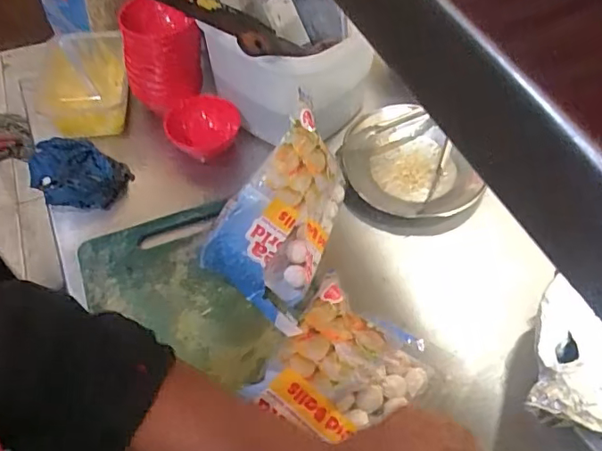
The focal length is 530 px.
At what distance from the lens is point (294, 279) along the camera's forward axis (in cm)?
63.1

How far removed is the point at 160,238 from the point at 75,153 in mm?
179

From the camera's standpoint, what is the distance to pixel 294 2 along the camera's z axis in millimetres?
768

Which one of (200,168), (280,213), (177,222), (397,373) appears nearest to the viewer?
(397,373)

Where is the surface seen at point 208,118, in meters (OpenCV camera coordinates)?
(-0.131, -0.153, 0.757)

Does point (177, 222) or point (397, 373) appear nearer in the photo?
point (397, 373)

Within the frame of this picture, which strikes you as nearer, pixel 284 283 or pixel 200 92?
pixel 284 283

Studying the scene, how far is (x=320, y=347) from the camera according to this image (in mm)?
541

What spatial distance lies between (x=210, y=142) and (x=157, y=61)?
0.126m

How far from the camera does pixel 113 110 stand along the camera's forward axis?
724mm

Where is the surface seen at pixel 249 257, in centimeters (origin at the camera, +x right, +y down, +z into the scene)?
(-5.9, 3.6, 60.8)

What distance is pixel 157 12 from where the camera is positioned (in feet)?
2.284

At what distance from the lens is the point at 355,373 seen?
536 millimetres

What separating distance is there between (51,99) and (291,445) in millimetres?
574

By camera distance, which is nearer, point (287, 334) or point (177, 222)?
point (287, 334)

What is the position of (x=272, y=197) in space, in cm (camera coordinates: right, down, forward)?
(-3.3, -3.2, 61.5)

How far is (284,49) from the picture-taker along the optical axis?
0.610 meters

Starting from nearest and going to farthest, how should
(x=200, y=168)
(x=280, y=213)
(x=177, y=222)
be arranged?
(x=280, y=213) → (x=177, y=222) → (x=200, y=168)

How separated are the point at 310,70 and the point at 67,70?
0.366 m

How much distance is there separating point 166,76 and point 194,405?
47.9cm

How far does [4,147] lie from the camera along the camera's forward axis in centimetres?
182.8

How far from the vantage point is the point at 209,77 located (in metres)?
0.747

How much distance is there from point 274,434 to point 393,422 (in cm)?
11.2
